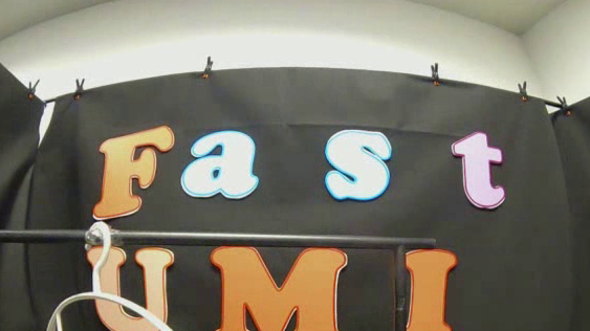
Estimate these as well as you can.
Input: Which is farther from the spot the photo was taken from, the black clothes rail seen at 172,239 or the spot at pixel 306,274?
Output: The spot at pixel 306,274
Input: Give the depth of the spot at pixel 147,114 relative to the camera. No need to be exact.
Output: 1123 mm
Input: The spot at pixel 479,163 — depth? No need to be exact.
Output: 1027 mm
Input: From this vantage point, how far off is the spot at pixel 51,206? No need to be exact.
Output: 960 mm
Input: Check whether the spot at pixel 367,138 lies at a greater depth than the spot at pixel 441,73. (yes/no)
Output: No
Input: Tell me if the spot at pixel 58,138 is nearer to the camera than 2000 mm. (yes/no)
Output: Yes
Input: dist the black clothes rail seen at 172,239 to the spot at pixel 51,206? No need to be exact.
Output: 903 mm
